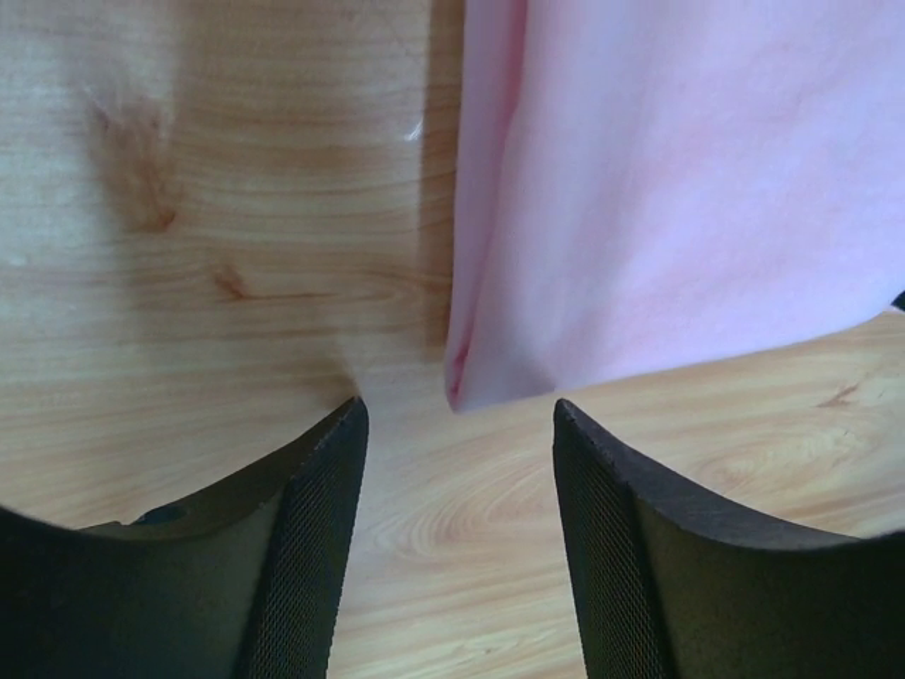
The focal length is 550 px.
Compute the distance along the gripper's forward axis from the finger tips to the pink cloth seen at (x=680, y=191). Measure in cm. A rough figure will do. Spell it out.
Three centimetres
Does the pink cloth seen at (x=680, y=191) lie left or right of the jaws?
Right
